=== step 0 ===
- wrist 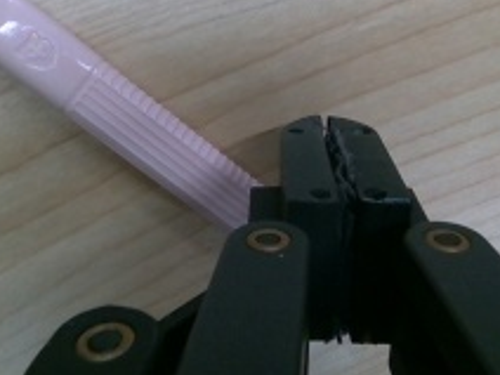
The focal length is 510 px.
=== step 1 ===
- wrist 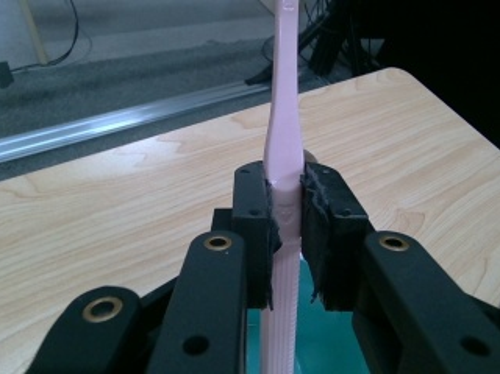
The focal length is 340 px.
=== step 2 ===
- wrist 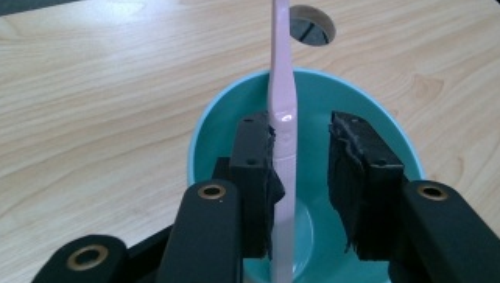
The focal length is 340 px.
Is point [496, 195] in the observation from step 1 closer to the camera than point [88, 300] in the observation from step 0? no
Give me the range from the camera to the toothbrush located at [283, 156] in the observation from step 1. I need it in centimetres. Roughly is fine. 10 cm
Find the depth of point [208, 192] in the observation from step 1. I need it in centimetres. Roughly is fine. 30 cm
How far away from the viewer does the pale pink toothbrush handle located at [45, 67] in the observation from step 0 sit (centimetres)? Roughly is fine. 9 cm
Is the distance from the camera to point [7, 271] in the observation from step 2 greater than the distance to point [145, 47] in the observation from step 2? no
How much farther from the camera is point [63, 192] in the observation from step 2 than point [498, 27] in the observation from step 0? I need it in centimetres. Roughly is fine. 8 cm
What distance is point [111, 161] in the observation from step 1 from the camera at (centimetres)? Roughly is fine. 30 cm
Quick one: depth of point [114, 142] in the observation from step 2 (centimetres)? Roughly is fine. 22 cm
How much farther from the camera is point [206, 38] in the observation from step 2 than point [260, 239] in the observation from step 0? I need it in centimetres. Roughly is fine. 20 cm
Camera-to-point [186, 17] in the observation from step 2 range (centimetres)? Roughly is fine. 28 cm
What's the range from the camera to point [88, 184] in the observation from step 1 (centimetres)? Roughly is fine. 28 cm
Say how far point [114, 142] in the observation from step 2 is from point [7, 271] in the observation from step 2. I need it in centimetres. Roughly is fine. 9 cm
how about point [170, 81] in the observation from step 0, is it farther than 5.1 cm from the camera yes
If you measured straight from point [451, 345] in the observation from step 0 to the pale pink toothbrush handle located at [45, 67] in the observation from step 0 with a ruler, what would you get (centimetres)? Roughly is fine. 8 cm
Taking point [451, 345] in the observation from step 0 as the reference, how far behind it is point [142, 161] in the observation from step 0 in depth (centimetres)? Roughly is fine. 4 cm
